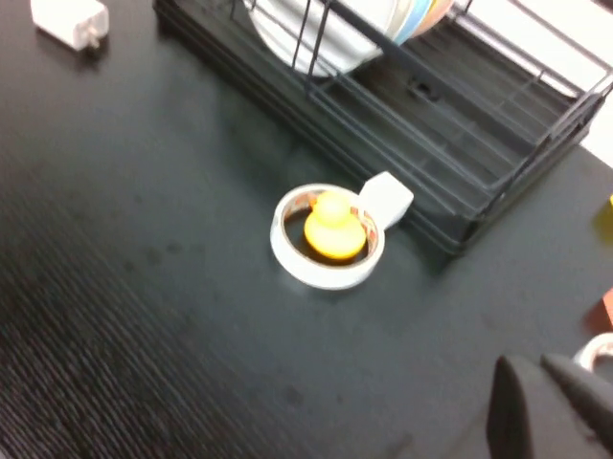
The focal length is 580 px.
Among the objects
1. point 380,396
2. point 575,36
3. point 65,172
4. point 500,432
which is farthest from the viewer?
point 575,36

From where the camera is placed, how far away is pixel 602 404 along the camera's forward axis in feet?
0.305

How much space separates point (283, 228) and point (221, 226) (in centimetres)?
5.2

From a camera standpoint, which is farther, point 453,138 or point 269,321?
point 453,138

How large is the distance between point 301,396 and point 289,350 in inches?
1.38

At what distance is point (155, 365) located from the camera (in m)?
0.395

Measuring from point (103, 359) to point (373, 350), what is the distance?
19.2 centimetres

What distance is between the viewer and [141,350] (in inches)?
15.70

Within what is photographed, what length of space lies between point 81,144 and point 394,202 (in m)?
0.269

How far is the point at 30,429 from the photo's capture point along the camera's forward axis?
0.354 meters

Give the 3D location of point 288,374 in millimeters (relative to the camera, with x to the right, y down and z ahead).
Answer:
(-12, 94, 413)

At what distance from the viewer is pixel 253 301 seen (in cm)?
44.1

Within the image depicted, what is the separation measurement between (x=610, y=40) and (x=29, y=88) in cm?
61.0

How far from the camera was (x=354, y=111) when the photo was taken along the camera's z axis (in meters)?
0.588

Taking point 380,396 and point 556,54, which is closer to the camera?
point 380,396

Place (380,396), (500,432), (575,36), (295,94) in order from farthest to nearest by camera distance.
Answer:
(575,36) > (295,94) > (380,396) > (500,432)

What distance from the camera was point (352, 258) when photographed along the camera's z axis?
0.481 meters

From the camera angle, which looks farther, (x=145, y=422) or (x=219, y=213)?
(x=219, y=213)

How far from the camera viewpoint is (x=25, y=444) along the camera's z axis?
34.9 cm

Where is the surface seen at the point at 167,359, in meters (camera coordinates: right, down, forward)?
(-0.094, 0.080, 0.399)

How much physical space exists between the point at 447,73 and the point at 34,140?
1.480 ft

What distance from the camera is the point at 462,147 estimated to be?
1.980 feet

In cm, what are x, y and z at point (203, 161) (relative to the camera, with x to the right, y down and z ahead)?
(-9.0, -7.2, 51.3)
